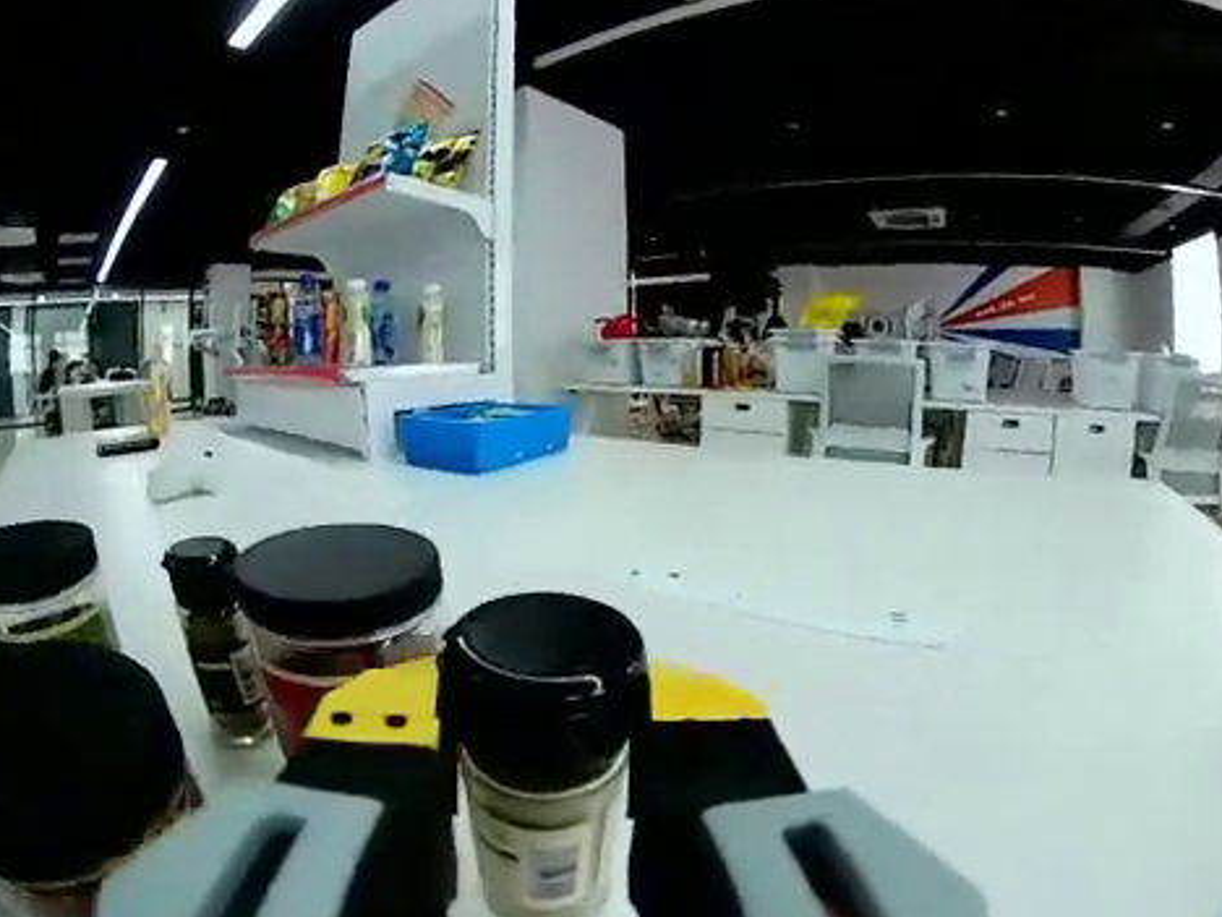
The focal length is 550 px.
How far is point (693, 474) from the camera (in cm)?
85.5
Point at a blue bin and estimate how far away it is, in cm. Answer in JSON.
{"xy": [486, 434], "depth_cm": 88.0}
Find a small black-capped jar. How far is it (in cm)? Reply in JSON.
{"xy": [544, 790], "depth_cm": 8.6}
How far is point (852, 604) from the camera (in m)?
0.368
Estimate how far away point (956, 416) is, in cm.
176.8
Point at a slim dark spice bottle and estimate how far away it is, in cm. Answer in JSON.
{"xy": [218, 633], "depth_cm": 21.5}
